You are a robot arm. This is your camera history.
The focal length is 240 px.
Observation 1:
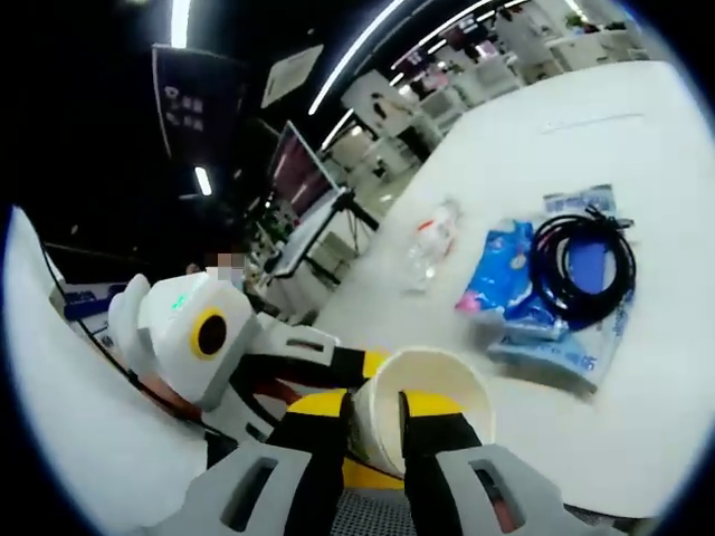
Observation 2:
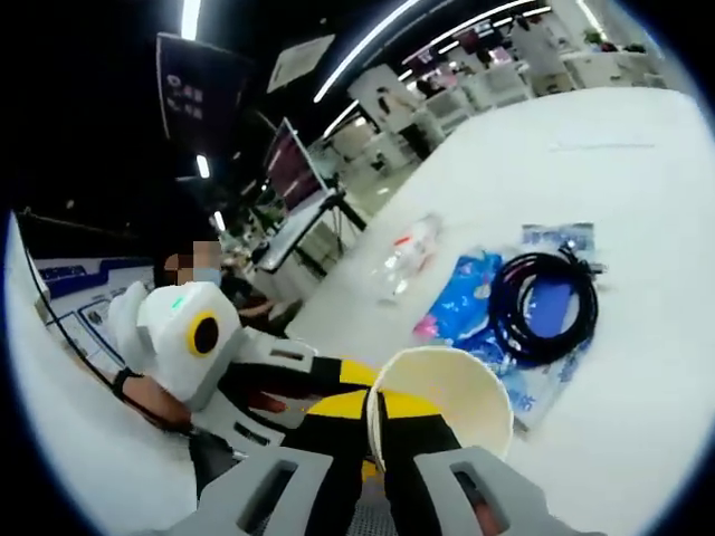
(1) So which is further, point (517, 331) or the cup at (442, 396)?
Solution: point (517, 331)
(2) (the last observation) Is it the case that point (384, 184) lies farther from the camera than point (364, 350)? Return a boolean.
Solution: true
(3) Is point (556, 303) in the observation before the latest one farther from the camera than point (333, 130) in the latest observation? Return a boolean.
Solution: false
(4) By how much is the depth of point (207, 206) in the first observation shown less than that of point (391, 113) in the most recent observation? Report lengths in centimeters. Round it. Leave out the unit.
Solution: 135
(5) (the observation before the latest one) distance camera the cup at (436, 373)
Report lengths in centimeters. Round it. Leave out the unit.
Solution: 11
